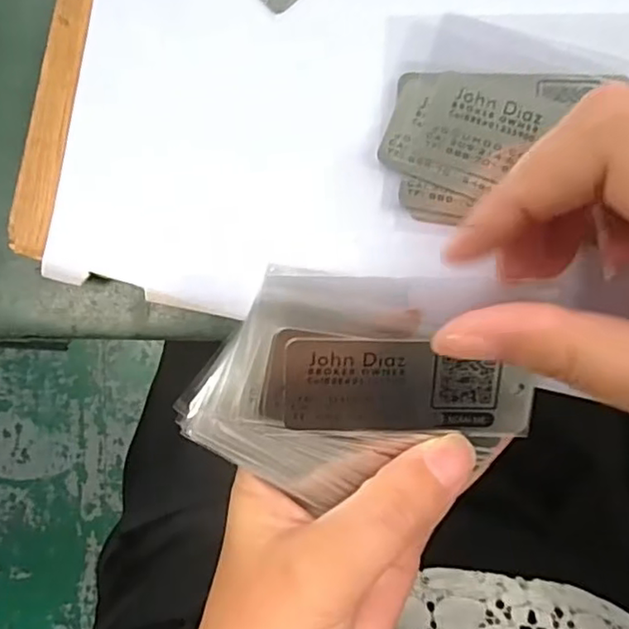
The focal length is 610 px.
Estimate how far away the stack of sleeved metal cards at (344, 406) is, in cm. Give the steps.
Endpoints: (177, 399), (530, 416)
Physical span ≈ 10.2 cm
Span in pixels = √((530 − 177)² + (416 − 399)²) = 353 px
Distance from the camera = focal length × physical span ÷ span in pixels = 610 × 10.2 ÷ 353 = 17.6 cm
